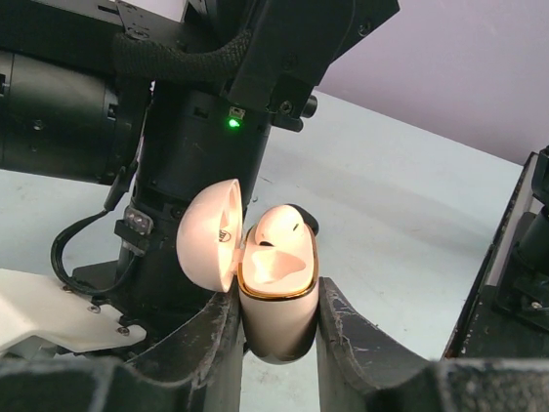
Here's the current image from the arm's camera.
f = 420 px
Ignore everything else; how wide is the lid (millimeters)?
18 millimetres.
Whats the length of the lid
In millimeters, please.
31 millimetres.
